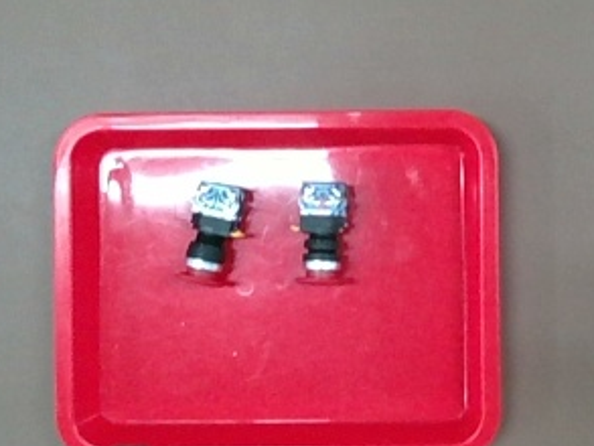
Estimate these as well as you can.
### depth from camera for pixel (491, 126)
Roughly 0.602 m

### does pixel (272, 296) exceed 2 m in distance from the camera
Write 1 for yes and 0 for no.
0

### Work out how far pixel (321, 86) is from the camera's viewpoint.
Roughly 0.623 m

